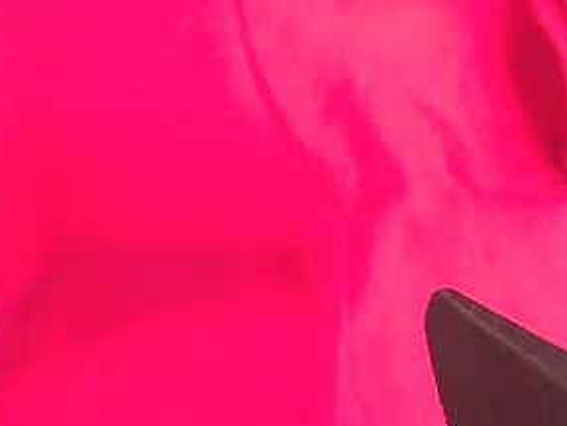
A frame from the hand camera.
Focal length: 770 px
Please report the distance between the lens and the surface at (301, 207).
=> Around 0.198 meters
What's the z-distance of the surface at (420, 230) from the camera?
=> Around 0.212 meters
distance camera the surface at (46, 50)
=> Around 0.170 meters
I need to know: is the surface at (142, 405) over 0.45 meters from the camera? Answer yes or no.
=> No
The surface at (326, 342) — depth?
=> Around 0.207 meters
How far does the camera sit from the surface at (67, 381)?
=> Around 0.187 meters
